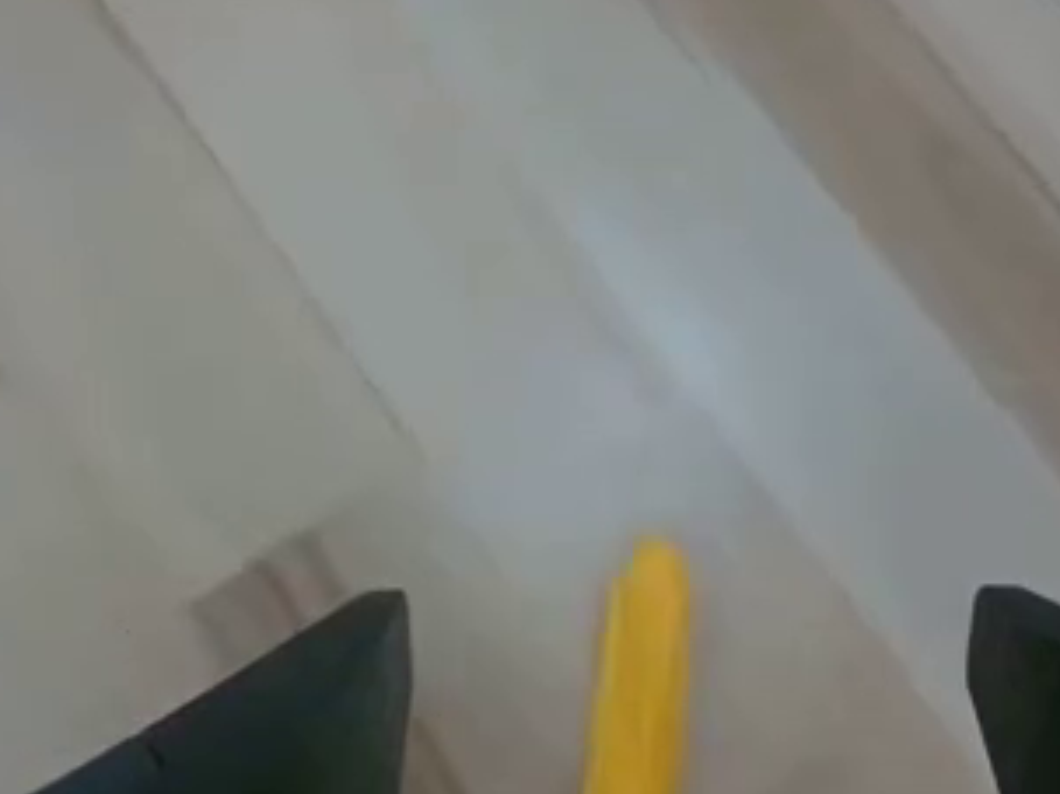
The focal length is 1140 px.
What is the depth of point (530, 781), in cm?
17.6
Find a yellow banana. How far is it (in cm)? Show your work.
Pixel: (634, 760)
Endpoints: (589, 775), (676, 785)
Size in the image = √((676 − 589)² + (785 − 775)²) = 88 px
Real size ≈ 1.3 cm
Depth = focal length × real size ÷ size in the image = 1140 × 1.3 ÷ 88 = 16.8 cm
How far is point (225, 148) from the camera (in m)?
0.198
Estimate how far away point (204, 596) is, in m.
0.179
